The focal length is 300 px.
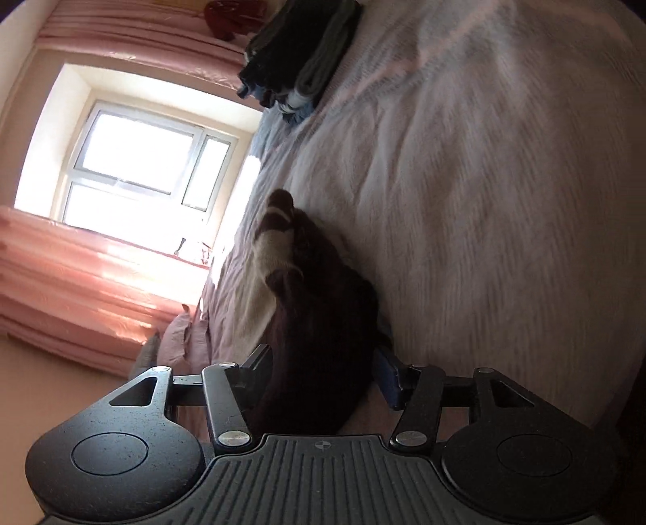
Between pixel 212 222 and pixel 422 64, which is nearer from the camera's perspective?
pixel 422 64

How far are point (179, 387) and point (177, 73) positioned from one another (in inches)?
86.64

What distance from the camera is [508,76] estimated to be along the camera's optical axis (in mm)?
112

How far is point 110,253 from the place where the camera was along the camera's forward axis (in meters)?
1.562

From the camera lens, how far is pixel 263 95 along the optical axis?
23.25 inches

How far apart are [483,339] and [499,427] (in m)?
0.070

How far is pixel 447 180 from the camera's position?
0.507 feet

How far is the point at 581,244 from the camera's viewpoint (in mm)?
86

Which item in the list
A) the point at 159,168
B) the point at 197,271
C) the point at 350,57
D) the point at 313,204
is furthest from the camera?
the point at 159,168

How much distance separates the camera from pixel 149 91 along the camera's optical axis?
1.885 metres

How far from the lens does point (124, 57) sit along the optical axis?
1291mm

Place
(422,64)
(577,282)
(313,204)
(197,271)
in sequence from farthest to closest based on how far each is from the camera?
(197,271) → (313,204) → (422,64) → (577,282)

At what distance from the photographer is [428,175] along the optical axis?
16.6 centimetres

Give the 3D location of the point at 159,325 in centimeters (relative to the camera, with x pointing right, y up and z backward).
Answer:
(-104.0, -28.8, -176.5)

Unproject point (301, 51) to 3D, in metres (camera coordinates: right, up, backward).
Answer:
(-0.038, 0.457, -0.479)

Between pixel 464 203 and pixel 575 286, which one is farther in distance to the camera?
pixel 464 203

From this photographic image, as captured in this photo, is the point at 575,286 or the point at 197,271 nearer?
the point at 575,286

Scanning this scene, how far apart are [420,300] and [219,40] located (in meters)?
2.176

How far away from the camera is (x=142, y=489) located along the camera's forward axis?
0.124ft

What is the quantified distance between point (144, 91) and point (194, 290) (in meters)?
1.800

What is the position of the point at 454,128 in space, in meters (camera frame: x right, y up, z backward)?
(0.081, 0.092, -0.154)

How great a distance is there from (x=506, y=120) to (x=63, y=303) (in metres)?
2.291

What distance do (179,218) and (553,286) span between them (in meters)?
2.750
